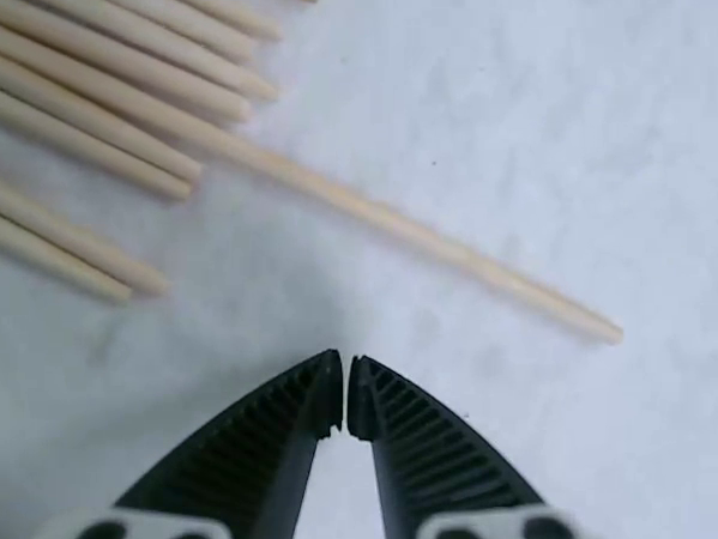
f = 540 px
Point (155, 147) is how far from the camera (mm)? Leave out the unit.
134

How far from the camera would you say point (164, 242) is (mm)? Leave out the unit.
138

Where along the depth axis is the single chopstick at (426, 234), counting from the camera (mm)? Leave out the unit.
156

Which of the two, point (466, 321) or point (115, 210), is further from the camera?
point (466, 321)

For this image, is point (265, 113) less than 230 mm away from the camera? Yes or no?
yes

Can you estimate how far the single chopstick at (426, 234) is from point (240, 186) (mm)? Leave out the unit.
53

